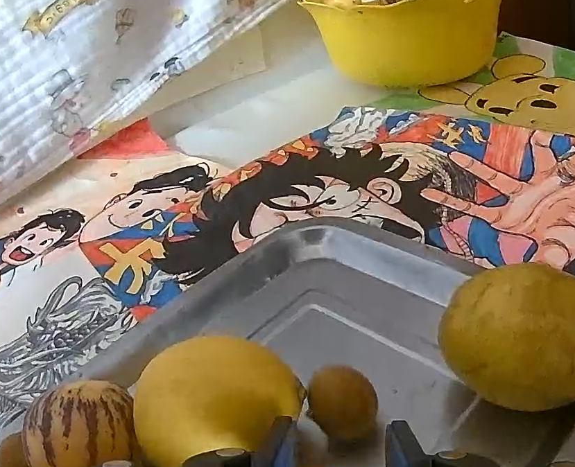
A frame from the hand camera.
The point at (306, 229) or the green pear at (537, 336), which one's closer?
the green pear at (537, 336)
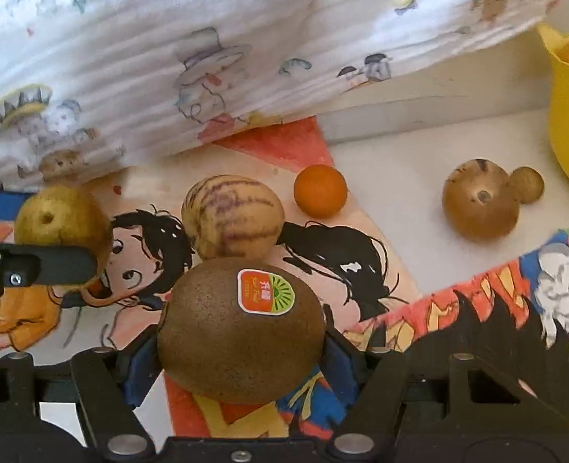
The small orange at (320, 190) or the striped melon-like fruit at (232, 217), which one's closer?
the striped melon-like fruit
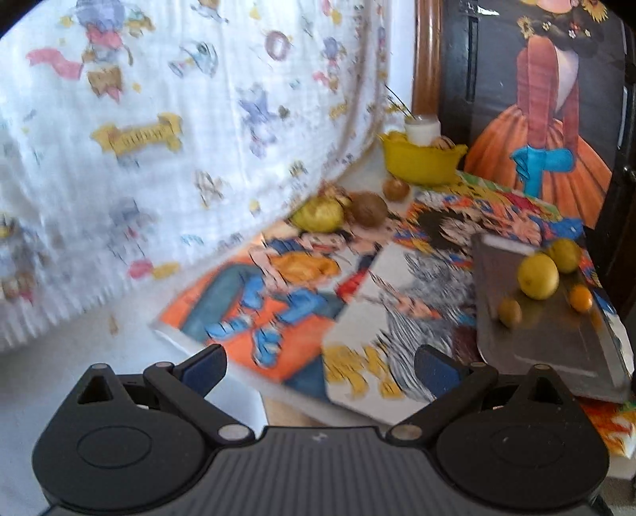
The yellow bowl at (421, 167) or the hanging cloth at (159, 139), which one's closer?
the hanging cloth
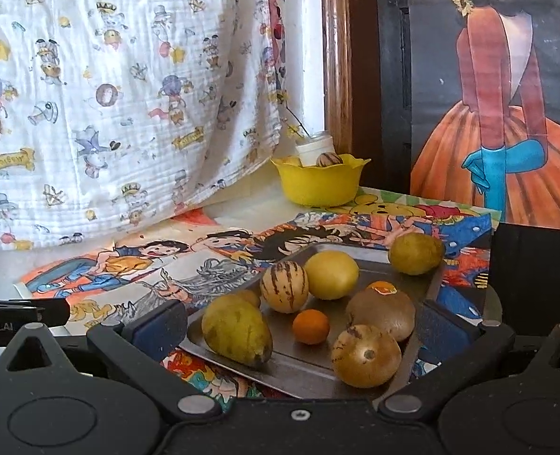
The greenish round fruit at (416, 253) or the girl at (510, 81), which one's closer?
the greenish round fruit
